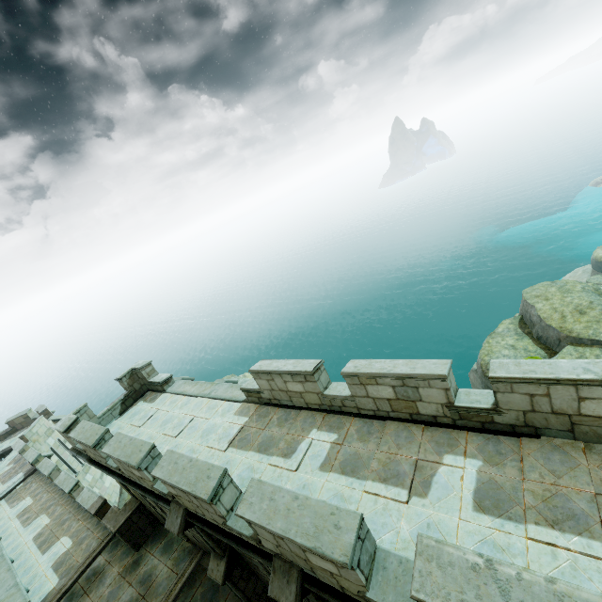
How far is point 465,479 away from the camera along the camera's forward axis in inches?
213

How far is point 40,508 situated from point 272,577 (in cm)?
2112

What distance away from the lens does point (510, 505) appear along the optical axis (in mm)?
4797

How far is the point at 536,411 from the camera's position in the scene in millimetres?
5281

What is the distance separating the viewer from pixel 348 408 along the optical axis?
308 inches

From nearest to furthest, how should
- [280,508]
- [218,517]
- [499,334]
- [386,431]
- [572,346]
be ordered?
[280,508] < [218,517] < [386,431] < [572,346] < [499,334]

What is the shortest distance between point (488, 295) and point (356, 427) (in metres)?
60.8

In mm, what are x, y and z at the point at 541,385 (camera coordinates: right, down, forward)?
(3977, 1393, 4980)

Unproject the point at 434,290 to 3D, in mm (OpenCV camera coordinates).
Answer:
(29709, -2415, 67188)

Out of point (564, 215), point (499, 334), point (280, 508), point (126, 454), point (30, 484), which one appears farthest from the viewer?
point (564, 215)

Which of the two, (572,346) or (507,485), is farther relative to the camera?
(572,346)

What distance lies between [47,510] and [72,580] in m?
7.74

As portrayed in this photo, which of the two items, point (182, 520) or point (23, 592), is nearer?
point (182, 520)

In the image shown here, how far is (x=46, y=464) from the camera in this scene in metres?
18.5

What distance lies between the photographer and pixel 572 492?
4.61m

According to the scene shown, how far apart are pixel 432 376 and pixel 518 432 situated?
5.92ft

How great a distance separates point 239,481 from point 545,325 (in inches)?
553

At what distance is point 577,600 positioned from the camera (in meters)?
2.81

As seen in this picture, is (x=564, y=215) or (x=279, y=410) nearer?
(x=279, y=410)

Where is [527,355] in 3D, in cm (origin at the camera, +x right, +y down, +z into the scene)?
(981, 234, 1305)

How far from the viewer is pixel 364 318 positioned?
6481 cm

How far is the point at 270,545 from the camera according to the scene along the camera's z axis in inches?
208

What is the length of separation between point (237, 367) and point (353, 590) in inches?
2884
